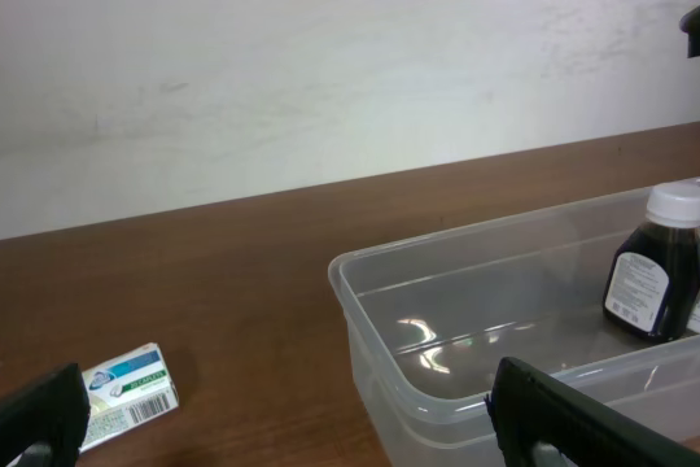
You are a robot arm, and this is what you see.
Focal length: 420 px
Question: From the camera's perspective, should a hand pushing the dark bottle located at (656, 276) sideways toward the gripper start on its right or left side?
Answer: Right.

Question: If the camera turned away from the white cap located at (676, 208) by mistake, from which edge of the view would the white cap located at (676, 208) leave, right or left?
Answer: Right.

